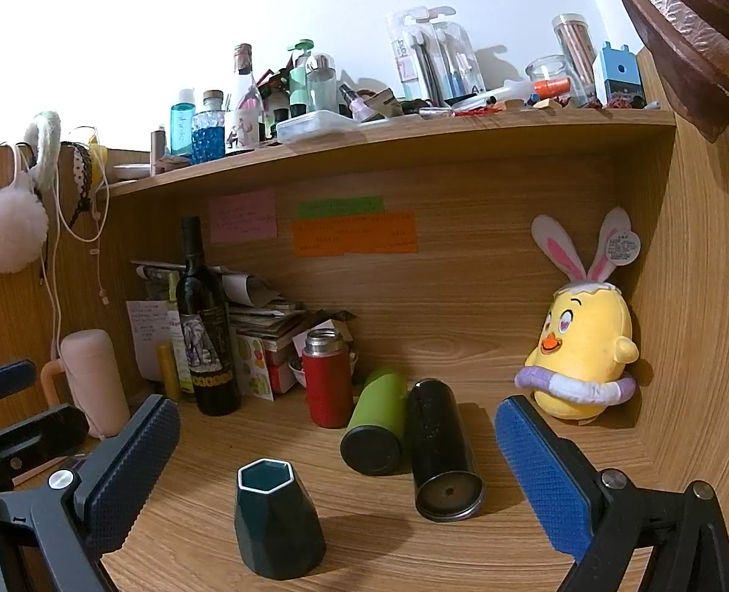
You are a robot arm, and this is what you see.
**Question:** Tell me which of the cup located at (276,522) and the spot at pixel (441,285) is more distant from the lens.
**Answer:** the spot at pixel (441,285)

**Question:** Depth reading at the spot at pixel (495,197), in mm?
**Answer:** about 520 mm

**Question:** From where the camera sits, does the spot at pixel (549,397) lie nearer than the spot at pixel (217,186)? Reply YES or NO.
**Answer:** YES

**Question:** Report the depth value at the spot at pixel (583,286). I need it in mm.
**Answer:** about 421 mm

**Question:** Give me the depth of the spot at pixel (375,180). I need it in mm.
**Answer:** about 568 mm

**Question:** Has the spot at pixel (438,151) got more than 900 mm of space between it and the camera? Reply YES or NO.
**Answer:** NO

